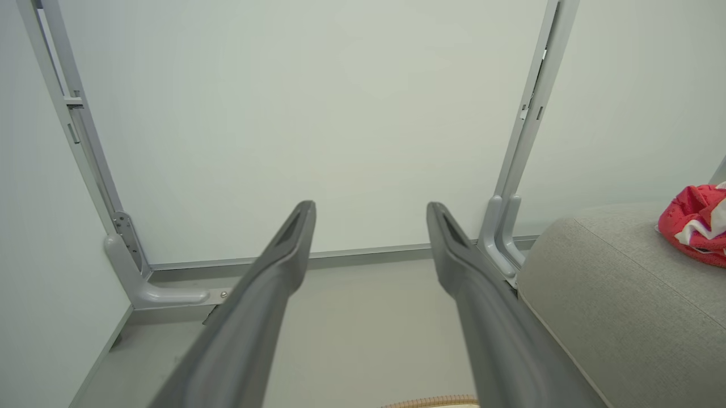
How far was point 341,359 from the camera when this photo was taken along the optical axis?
569 mm

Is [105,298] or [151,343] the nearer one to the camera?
[105,298]

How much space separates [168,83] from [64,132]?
0.177m

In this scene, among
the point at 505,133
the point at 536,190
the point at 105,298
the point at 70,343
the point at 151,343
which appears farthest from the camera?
the point at 536,190

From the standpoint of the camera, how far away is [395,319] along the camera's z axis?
66.3cm

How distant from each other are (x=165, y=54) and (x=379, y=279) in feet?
2.274

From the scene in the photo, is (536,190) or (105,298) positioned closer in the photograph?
(105,298)

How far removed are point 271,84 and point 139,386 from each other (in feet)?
2.048

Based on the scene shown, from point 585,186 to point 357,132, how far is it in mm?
734

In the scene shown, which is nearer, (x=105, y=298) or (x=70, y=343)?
(x=70, y=343)

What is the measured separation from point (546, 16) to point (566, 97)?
20.9 cm

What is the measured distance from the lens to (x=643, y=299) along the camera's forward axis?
385mm

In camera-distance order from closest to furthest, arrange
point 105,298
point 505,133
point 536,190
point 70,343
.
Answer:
point 70,343, point 105,298, point 505,133, point 536,190

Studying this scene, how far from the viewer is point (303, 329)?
2.048ft

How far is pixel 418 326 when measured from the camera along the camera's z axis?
650mm

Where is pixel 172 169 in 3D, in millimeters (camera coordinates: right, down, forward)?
(-396, -54, 566)

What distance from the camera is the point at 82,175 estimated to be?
43.1 cm

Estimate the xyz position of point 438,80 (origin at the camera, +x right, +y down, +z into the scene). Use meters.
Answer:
(0.161, -0.251, 0.601)

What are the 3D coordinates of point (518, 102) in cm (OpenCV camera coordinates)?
(37.4, -22.7, 66.9)

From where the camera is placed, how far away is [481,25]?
568 mm

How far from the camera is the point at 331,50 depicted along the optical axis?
1.740 feet

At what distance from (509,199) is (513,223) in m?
0.079

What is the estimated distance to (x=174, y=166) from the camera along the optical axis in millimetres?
565
